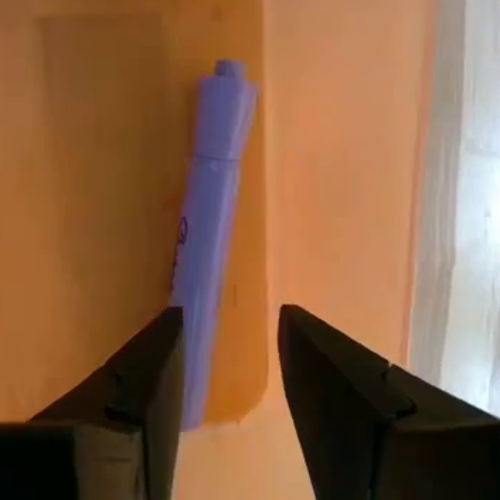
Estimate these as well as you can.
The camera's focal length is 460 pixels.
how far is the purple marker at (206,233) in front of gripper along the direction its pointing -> roughly 3.9 cm
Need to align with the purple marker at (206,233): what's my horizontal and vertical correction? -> left 0.7 cm / up 0.9 cm
